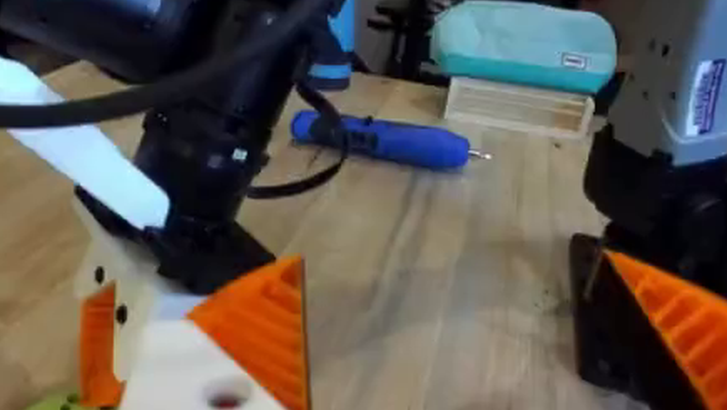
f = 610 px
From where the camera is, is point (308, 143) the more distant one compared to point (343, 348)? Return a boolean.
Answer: true
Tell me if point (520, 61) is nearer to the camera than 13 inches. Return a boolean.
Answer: false
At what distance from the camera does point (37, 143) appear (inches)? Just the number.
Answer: 8.3
